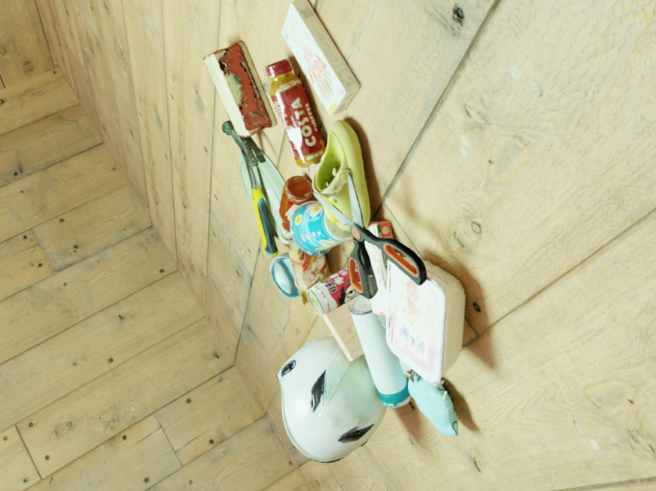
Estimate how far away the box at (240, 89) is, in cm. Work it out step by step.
Opposite edges: (222, 48), (259, 131)
Physical size across the line of sight: about 17.2 cm
Size in pixels = sqrt((259 - 222)^2 + (131 - 48)^2) = 91 px
Focal length: about 720 px
Distance = focal length * physical size / size in pixels = 720 * 17.2 / 91 = 136.1 cm
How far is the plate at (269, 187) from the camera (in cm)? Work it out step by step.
Opposite edges: (240, 158), (291, 238)
Physical size across the line of sight: about 20.8 cm
Size in pixels = sqrt((291 - 240)^2 + (238 - 158)^2) = 95 px
Distance = focal length * physical size / size in pixels = 720 * 20.8 / 95 = 157.6 cm
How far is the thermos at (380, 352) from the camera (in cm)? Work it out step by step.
Opposite edges: (356, 296), (400, 407)
Physical size across the line of sight: about 22.0 cm
Size in pixels = sqrt((400 - 356)^2 + (407 - 296)^2) = 119 px
Distance = focal length * physical size / size in pixels = 720 * 22.0 / 119 = 133.1 cm
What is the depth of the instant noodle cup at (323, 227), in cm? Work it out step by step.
Opposite edges: (301, 250), (346, 225)
Physical size across the line of sight: about 9.0 cm
Size in pixels = sqrt((346 - 301)^2 + (250 - 225)^2) = 51 px
Distance = focal length * physical size / size in pixels = 720 * 9.0 / 51 = 127.1 cm
